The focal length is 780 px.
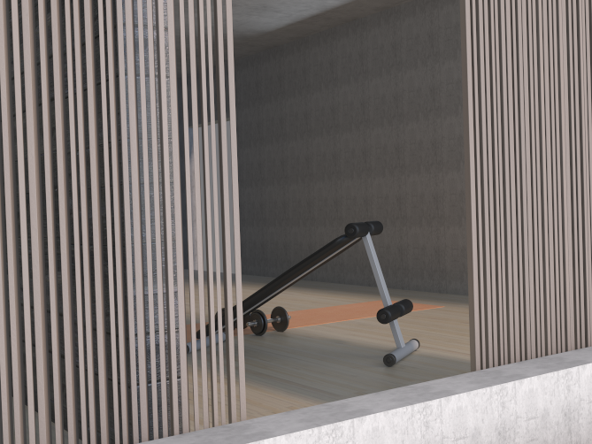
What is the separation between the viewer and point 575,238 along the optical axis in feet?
9.95

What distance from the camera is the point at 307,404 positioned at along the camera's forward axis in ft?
10.9

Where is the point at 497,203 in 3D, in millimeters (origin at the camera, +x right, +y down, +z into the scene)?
(711, -64, 2772)

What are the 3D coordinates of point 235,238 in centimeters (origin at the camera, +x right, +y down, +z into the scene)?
(-17, 4, 216)

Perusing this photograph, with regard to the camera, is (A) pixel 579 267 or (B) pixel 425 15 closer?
(A) pixel 579 267

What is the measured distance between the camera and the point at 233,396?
2.15 m

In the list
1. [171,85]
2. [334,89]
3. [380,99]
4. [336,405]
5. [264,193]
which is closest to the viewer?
[171,85]

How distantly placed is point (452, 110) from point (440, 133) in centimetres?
25

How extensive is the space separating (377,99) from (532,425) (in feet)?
18.6

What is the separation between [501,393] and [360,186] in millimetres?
5779

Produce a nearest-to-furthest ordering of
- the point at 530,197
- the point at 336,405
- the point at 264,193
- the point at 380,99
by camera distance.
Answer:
the point at 336,405
the point at 530,197
the point at 380,99
the point at 264,193

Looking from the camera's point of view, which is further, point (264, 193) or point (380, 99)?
point (264, 193)

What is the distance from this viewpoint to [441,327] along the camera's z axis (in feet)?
17.3

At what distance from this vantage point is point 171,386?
206cm

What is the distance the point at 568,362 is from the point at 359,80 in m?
5.71

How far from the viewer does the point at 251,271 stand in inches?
393

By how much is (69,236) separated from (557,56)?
1.98m

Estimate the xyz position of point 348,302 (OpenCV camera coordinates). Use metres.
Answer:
(0.45, 0.70, 6.80)

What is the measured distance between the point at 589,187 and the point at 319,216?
5.76 meters

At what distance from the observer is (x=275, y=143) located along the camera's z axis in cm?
943

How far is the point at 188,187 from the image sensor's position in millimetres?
2070

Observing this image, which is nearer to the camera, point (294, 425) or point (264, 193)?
point (294, 425)

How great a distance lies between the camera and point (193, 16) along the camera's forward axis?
2079 mm
